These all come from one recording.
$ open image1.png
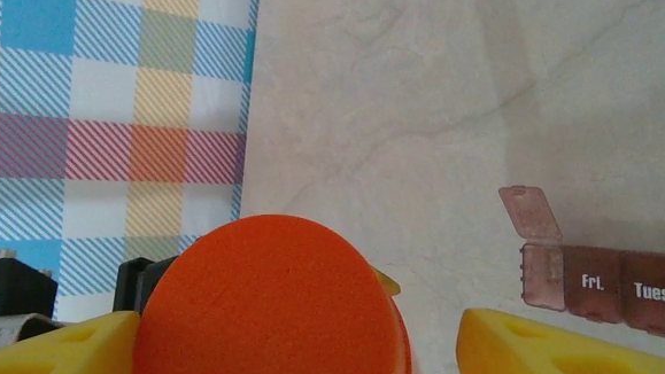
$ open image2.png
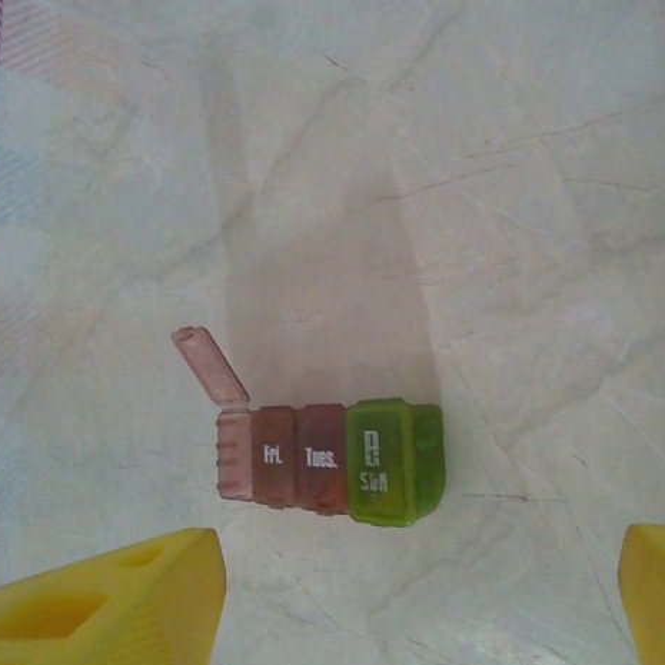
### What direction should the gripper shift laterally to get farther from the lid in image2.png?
right

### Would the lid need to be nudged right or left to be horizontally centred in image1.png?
left

